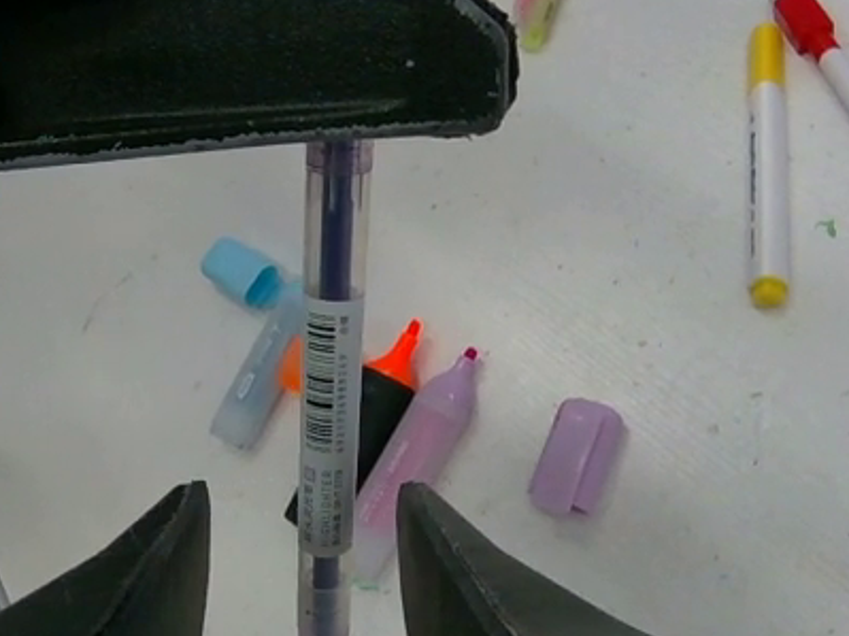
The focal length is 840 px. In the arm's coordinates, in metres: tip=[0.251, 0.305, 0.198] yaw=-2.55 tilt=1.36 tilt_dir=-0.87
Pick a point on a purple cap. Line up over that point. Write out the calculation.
Purple cap: at (586, 434)
Spot straight below the gripper: (552, 616)
Error right in the picture ≈ 0.024 m
Error up in the picture ≈ 0.059 m
Picture right, in the arm's axes = (cos(yaw), sin(yaw)) = (cos(-2.55), sin(-2.55)) = (-0.830, -0.558)
Picture up, in the arm's axes = (-sin(yaw), cos(yaw)) = (0.558, -0.830)
Move = error right × picture right + error up × picture up = 0.024 × (-0.830, -0.558) + 0.059 × (0.558, -0.830) = (0.013, -0.062) m
Target = tip + move = (0.251, 0.305) + (0.013, -0.062) = (0.264, 0.243) m
Distance to move = √(0.013² + (-0.062)²) = 0.063 m
Lined up before moving (within 0.02 m)? 0.063 ≥ 0.02, so no
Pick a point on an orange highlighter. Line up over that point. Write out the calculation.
Orange highlighter: at (388, 377)
Spot straight below the gripper: (552, 616)
Error right in the picture ≈ -0.051 m
Error up in the picture ≈ 0.098 m
Picture right, in the arm's axes = (cos(yaw), sin(yaw)) = (cos(-2.55), sin(-2.55)) = (-0.830, -0.558)
Picture up, in the arm's axes = (-sin(yaw), cos(yaw)) = (0.558, -0.830)
Move = error right × picture right + error up × picture up = -0.051 × (-0.830, -0.558) + 0.098 × (0.558, -0.830) = (0.097, -0.053) m
Target = tip + move = (0.251, 0.305) + (0.097, -0.053) = (0.348, 0.252) m
Distance to move = √(0.097² + (-0.053)²) = 0.111 m
Lined up before moving (within 0.02 m)? 0.111 ≥ 0.02, so no
